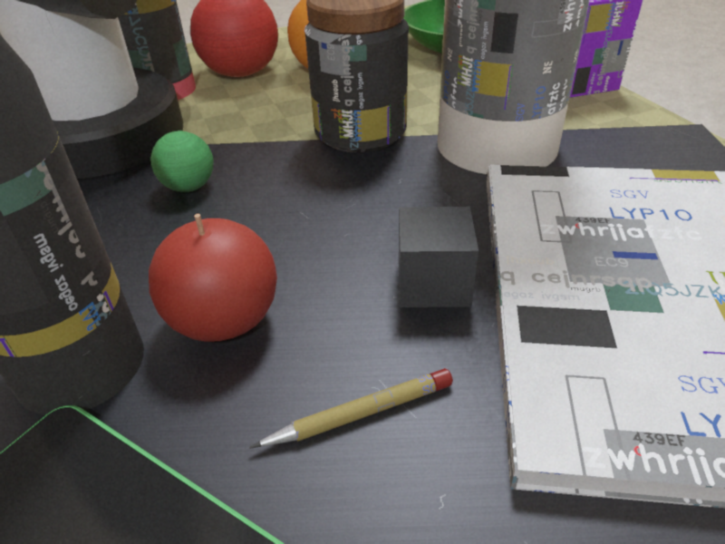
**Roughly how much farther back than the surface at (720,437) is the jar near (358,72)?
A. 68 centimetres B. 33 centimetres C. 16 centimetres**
C

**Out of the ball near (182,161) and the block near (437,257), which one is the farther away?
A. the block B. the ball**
B

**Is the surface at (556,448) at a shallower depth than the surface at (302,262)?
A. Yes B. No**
A

